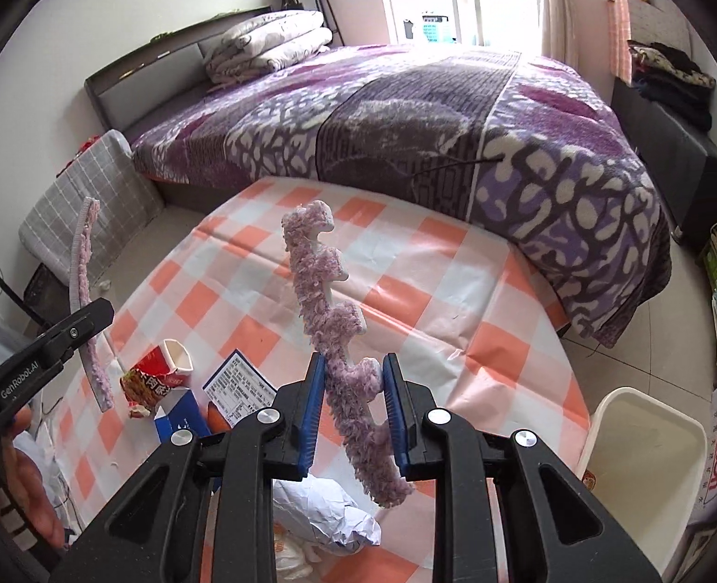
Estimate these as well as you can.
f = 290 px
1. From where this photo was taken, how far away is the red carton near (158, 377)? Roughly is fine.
23 centimeters
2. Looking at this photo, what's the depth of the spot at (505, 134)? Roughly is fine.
29 centimeters
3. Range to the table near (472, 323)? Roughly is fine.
25 centimeters
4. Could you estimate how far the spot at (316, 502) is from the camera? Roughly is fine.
15 centimeters
